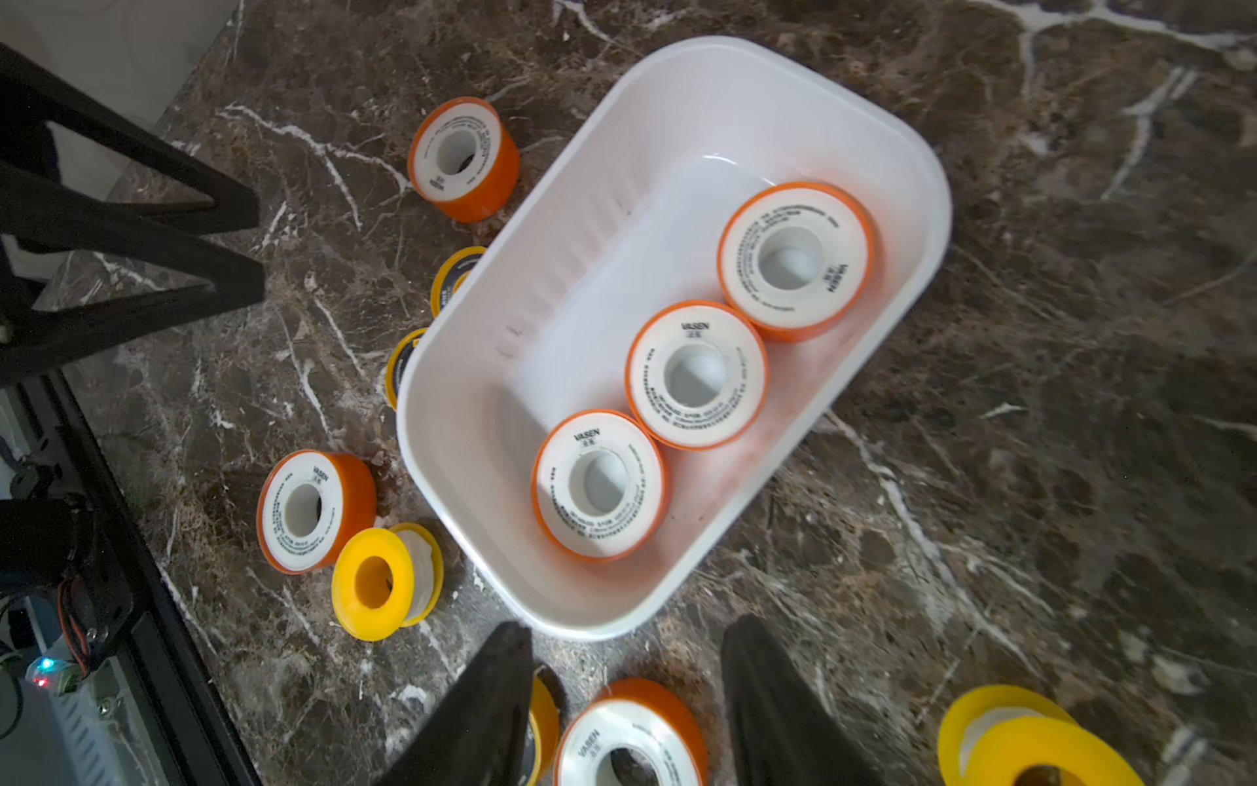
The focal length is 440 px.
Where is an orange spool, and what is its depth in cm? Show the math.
Position in the image: (634, 739)
Edges: (564, 731), (701, 731)
Span in pixels = 701 - 564 = 137 px
True span: about 6.6 cm
Depth = focal length * true span / span in pixels = 440 * 6.6 / 137 = 21.2 cm
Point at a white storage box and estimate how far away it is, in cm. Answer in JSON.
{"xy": [470, 354], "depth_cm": 24.3}
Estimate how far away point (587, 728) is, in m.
0.209
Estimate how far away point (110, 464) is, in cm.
37.4
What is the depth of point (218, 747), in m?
0.295
